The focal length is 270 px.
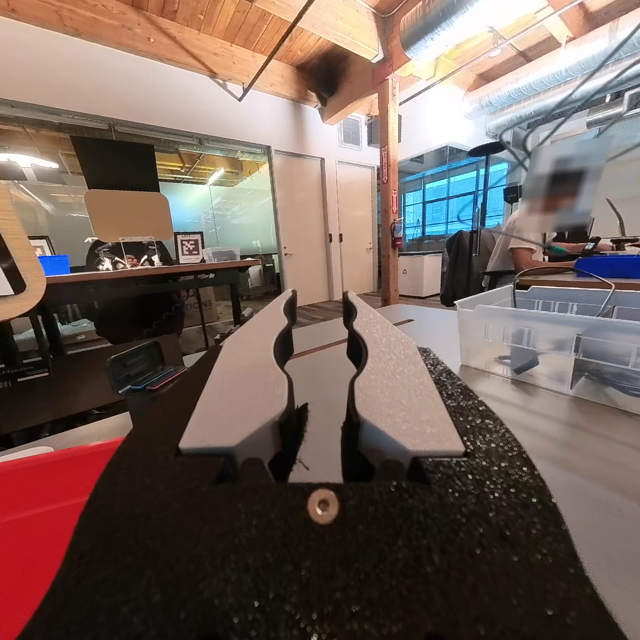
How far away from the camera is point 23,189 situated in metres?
2.627

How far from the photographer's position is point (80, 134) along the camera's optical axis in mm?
2834

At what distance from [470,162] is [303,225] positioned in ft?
10.494

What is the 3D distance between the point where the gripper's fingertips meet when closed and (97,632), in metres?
0.133

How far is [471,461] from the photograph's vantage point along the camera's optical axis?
2.40 inches

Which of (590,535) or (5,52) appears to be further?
(5,52)

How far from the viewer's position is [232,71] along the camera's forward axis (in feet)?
10.964

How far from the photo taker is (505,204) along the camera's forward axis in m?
3.582

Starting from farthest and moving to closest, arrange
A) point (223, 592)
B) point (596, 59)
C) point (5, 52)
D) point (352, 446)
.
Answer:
point (596, 59) > point (5, 52) > point (352, 446) > point (223, 592)

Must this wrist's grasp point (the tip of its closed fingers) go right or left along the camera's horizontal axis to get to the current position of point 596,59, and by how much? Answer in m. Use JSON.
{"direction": "right", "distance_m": 3.187}

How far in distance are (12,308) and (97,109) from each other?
12.629ft

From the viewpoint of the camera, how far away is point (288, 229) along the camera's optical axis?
4.297m

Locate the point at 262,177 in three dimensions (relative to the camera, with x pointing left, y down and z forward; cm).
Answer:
(84.2, -209.3, 395.3)

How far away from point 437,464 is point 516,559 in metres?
0.019

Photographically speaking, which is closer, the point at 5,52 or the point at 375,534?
the point at 375,534

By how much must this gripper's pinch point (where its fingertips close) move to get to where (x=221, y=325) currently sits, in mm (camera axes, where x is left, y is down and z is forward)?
(1383, 88, 3604)

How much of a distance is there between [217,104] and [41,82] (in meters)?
1.650

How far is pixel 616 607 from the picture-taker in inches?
5.50

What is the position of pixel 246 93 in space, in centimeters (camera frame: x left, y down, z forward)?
(91.6, -280.6, 333.1)

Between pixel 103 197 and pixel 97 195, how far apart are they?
0.022 m

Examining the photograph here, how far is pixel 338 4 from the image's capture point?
2.721 meters

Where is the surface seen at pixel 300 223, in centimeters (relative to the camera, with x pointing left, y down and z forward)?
(32.5, -158.7, 440.0)

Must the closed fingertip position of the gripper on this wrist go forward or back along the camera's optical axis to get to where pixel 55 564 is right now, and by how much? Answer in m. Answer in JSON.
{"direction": "back", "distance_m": 0.022}

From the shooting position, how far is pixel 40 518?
0.419 ft

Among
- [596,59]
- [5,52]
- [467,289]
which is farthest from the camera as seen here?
[596,59]

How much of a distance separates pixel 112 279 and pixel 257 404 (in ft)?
5.512

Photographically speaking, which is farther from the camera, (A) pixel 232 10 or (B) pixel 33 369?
(A) pixel 232 10
